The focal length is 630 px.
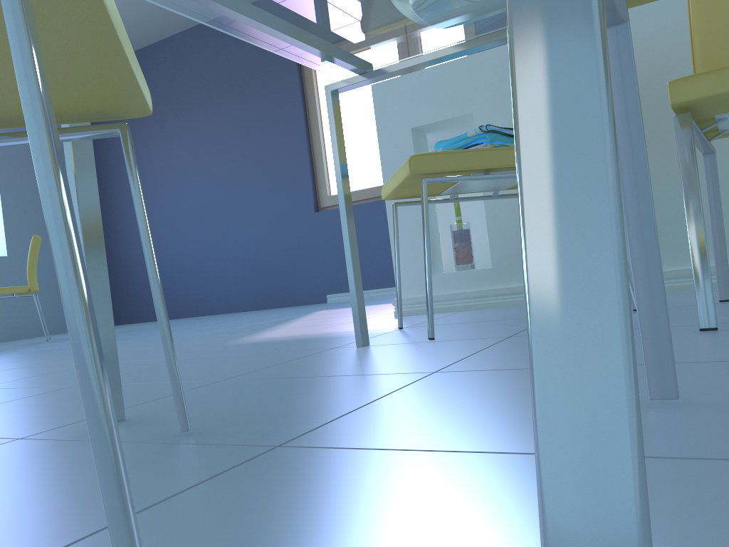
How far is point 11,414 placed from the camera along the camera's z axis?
96 centimetres

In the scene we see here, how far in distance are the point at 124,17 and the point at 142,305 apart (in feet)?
8.29

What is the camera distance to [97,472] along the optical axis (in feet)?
0.97

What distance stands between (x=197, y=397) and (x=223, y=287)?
464 cm

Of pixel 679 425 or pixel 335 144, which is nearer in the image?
pixel 679 425

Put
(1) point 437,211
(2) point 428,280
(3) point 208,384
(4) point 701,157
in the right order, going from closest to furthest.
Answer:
(3) point 208,384 < (2) point 428,280 < (4) point 701,157 < (1) point 437,211

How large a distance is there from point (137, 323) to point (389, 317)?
4.42 metres

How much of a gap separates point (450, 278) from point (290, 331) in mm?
553

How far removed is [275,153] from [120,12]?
5.45ft

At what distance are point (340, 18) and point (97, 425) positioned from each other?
0.91 m

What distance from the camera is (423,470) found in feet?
1.45

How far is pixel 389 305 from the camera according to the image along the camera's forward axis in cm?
308

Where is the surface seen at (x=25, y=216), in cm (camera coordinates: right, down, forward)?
(-295, -49, 550)

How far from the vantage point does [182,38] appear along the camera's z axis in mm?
5528

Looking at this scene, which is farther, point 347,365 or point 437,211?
point 437,211

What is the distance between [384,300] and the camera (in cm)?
397

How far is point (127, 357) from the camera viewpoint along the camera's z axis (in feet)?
5.98

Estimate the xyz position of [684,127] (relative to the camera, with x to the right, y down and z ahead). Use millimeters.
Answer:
(482, -220, 950)

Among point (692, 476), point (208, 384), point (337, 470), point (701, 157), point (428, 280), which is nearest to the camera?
point (692, 476)

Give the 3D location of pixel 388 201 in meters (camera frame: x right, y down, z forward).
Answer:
(0.08, -0.24, 2.15)

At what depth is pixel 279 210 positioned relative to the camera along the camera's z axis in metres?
5.10

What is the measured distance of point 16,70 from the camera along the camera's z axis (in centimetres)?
30
